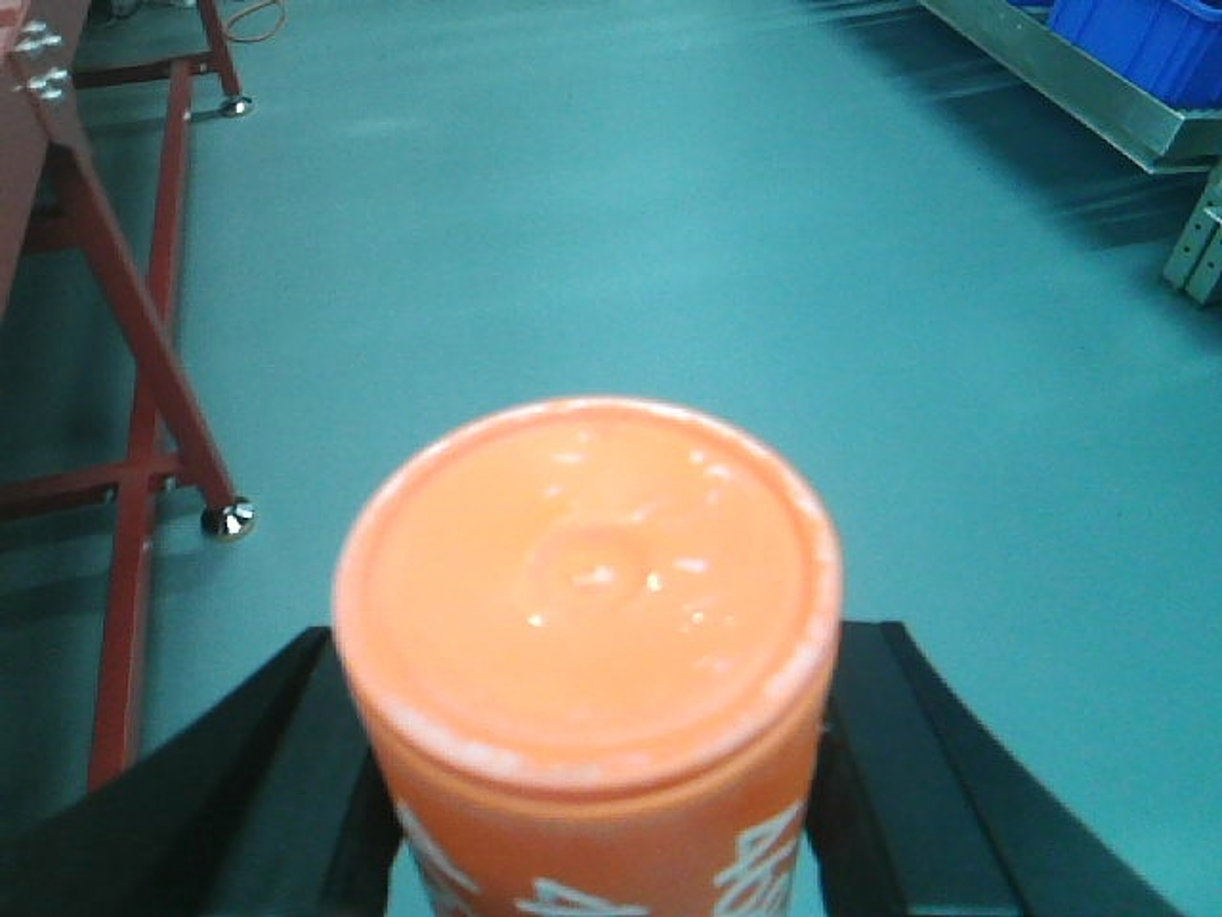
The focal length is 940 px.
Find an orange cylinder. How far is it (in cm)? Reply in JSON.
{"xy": [589, 553], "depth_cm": 10.6}
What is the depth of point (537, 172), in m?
2.152
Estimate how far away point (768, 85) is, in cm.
242.2
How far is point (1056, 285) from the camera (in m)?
1.836
